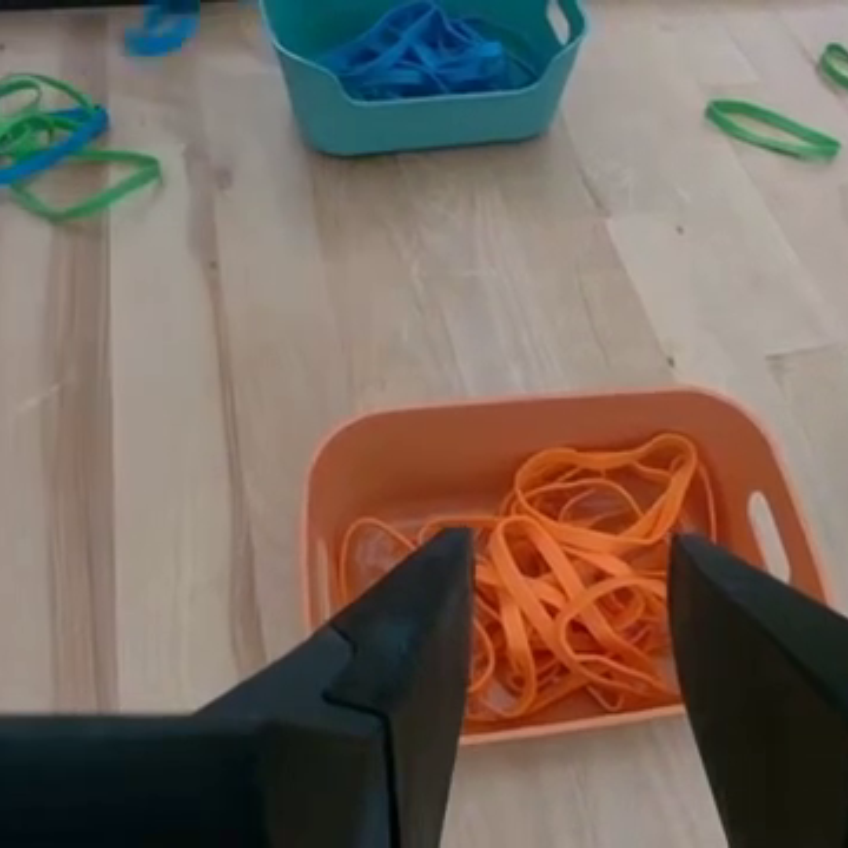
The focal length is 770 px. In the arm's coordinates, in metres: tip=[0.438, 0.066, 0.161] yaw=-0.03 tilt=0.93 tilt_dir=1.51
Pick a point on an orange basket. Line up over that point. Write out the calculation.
Orange basket: pixel (420, 462)
Where the gripper would land: (515, 762)
Offset right in the picture: about -0.036 m
Offset up in the picture: about 0.090 m
Picture right, in the arm's axes = (cos(yaw), sin(yaw)) = (cos(-0.03), sin(-0.03)) = (1.000, -0.030)
Picture up, in the arm's axes = (-sin(yaw), cos(yaw)) = (0.030, 1.000)
Move = offset right * picture right + offset up * picture up = -0.036 * (1.000, -0.030) + 0.090 * (0.030, 1.000) = (-0.033, 0.091) m
Target = tip + move = (0.438, 0.066) + (-0.033, 0.091) = (0.405, 0.157) m
Length of the move = sqrt((-0.033)^2 + 0.091^2) = 0.097 m
Lined up before moving (within 0.02 m)? 0.097 >= 0.02, so no
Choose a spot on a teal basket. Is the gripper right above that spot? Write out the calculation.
Teal basket: pixel (352, 128)
Where the gripper would land: (515, 762)
Offset right in the picture: about -0.081 m
Offset up in the picture: about 0.278 m
Picture right, in the arm's axes = (cos(yaw), sin(yaw)) = (cos(-0.03), sin(-0.03)) = (1.000, -0.030)
Picture up, in the arm's axes = (-sin(yaw), cos(yaw)) = (0.030, 1.000)
Move = offset right * picture right + offset up * picture up = -0.081 * (1.000, -0.030) + 0.278 * (0.030, 1.000) = (-0.073, 0.280) m
Target = tip + move = (0.438, 0.066) + (-0.073, 0.280) = (0.365, 0.346) m
Length of the move = sqrt((-0.073)^2 + 0.280^2) = 0.289 m
Lined up (within 0.02 m)? 0.289 >= 0.02, so no
